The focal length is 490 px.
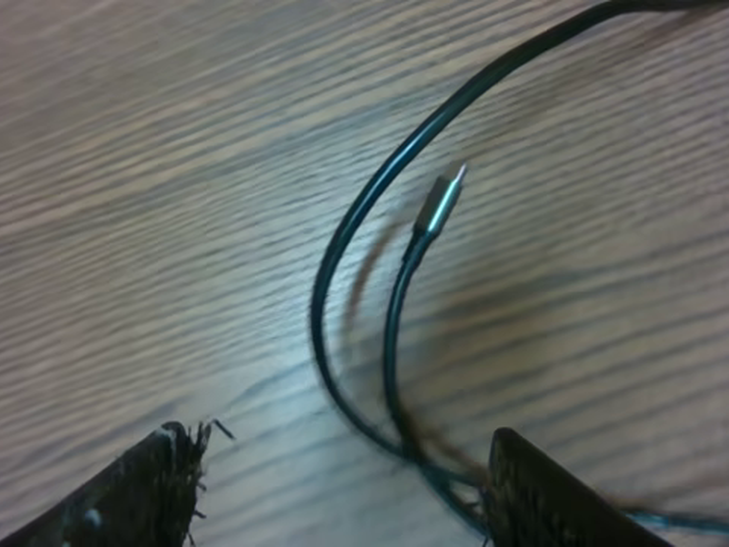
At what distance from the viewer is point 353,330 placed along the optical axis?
0.638 feet

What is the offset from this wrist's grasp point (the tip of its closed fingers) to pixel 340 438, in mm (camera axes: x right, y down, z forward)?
(-6, 31, 100)

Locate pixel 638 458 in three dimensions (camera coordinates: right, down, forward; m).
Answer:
(0.100, 0.068, 0.183)

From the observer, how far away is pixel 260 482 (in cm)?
19.9

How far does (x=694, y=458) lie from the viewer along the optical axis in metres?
0.18

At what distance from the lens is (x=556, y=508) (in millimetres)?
67

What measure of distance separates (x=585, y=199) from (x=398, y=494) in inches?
5.23

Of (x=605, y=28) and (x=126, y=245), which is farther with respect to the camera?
(x=126, y=245)

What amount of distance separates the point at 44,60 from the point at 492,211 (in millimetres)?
202

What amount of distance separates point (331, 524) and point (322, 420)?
4.2 centimetres

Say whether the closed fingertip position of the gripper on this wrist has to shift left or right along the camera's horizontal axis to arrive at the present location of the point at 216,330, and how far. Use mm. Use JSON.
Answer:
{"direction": "left", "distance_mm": 58}

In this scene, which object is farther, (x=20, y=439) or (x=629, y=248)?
(x=20, y=439)

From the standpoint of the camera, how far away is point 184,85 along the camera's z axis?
0.662 feet

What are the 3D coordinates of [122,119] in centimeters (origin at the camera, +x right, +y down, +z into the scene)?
(-10.3, -6.6, 20.5)

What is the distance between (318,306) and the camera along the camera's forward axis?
0.20m

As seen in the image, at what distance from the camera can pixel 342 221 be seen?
0.19 metres

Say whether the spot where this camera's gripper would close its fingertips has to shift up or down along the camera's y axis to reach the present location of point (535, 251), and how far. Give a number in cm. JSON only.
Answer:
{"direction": "up", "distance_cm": 4.3}

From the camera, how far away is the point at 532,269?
0.612 ft

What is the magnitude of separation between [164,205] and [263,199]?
0.141 ft

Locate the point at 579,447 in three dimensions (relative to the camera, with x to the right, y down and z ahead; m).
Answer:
(0.080, 0.065, 0.185)

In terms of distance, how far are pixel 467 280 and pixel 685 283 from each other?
7.8 centimetres

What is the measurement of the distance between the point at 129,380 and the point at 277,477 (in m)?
0.07

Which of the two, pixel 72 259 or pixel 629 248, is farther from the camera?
pixel 72 259

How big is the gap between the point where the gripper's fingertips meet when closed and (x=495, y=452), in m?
0.03

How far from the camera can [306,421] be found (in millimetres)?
197
